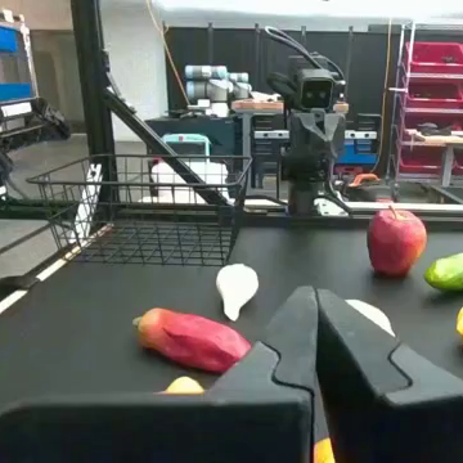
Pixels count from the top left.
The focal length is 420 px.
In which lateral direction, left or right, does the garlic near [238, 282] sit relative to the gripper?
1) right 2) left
2)
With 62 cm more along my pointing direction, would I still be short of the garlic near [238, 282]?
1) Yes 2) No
2)
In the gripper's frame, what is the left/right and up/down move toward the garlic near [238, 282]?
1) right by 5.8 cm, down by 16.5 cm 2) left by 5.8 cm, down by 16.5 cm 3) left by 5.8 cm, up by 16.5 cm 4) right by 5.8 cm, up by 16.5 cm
2)
